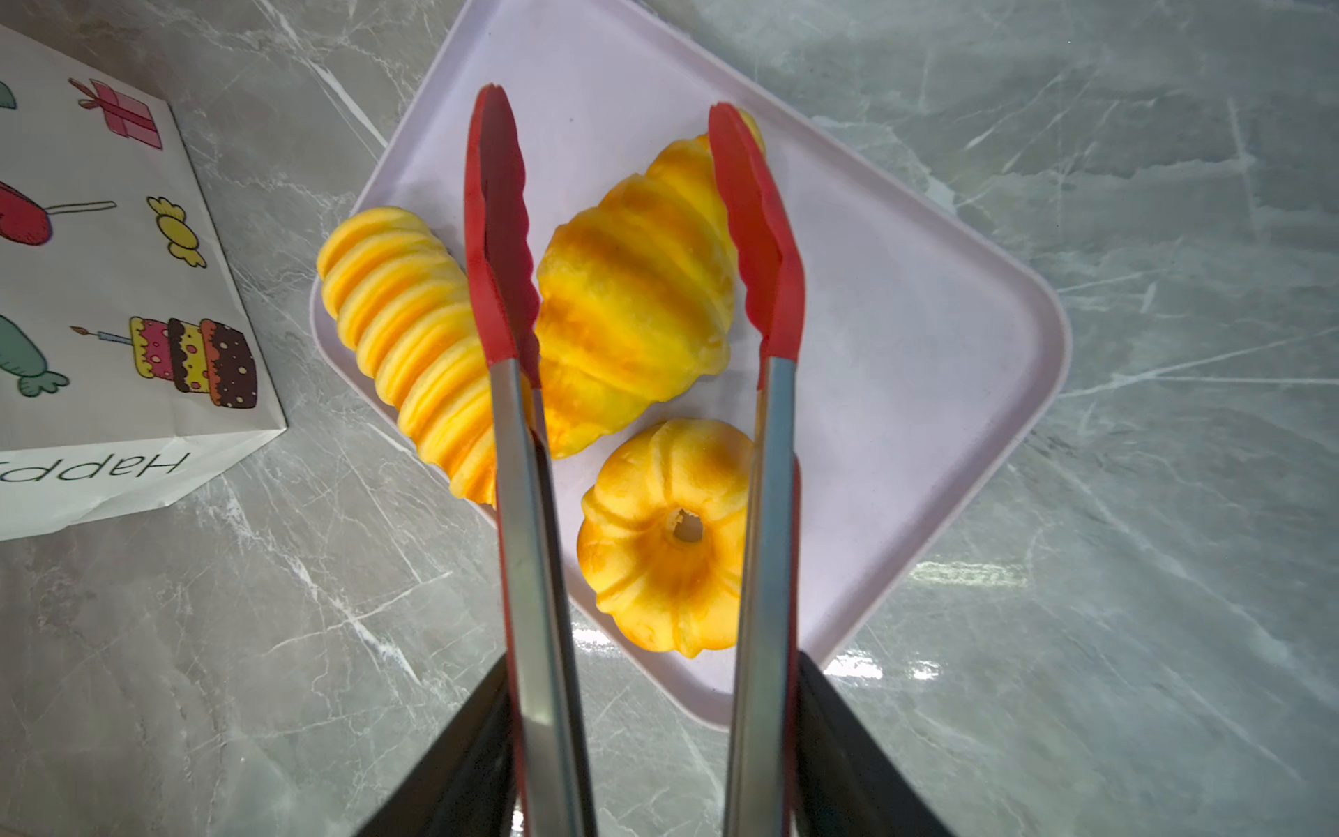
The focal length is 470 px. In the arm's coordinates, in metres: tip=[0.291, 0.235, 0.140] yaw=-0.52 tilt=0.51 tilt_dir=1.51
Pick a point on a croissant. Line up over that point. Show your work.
Croissant: at (637, 290)
Where the gripper would land: (711, 555)
Gap right in the picture ≈ -0.025 m
Gap up in the picture ≈ 0.088 m
Picture right, in the arm's axes = (cos(yaw), sin(yaw)) = (cos(-0.52), sin(-0.52)) = (0.868, -0.497)
Picture up, in the arm's axes = (-sin(yaw), cos(yaw)) = (0.497, 0.868)
Move = gap right · picture right + gap up · picture up = -0.025 · (0.868, -0.497) + 0.088 · (0.497, 0.868) = (0.022, 0.089) m
New position = tip + move = (0.291, 0.235) + (0.022, 0.089) = (0.313, 0.324) m
Length of the move = √(0.022² + 0.089²) = 0.092 m
Lined up to begin with (within 0.02 m)? 0.092 ≥ 0.02, so no
